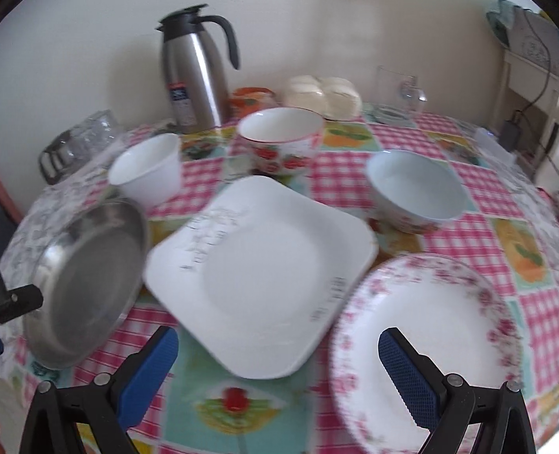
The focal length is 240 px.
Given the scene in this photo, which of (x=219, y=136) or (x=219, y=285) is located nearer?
(x=219, y=285)

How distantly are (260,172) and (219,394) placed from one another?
27.0cm

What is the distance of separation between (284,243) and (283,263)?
23 mm

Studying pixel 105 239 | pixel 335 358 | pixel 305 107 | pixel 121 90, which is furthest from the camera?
pixel 121 90

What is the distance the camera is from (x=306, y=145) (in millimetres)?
271

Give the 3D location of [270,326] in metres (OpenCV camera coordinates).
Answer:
(-0.007, 0.077, 0.177)

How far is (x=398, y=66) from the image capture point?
45.3 centimetres

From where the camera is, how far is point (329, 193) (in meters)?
0.285

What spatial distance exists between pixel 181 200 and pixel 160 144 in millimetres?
106

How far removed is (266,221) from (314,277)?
0.082m

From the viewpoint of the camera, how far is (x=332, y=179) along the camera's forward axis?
0.305 meters

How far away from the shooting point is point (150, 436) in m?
0.117

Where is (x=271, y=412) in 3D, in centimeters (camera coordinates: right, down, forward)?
(-0.5, 13.3, 13.6)

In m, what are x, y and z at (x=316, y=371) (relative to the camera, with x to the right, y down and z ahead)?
(0.028, 0.107, 0.156)

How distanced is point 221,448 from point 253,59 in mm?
676

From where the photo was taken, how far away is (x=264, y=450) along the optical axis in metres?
0.115

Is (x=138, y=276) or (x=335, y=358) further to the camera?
(x=138, y=276)

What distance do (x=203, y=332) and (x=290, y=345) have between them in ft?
0.218

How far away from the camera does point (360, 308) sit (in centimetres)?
16.8

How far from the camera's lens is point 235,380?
154mm

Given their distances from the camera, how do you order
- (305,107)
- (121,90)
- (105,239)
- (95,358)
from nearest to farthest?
(95,358), (105,239), (305,107), (121,90)

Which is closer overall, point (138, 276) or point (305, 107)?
point (138, 276)

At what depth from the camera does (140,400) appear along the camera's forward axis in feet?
0.185
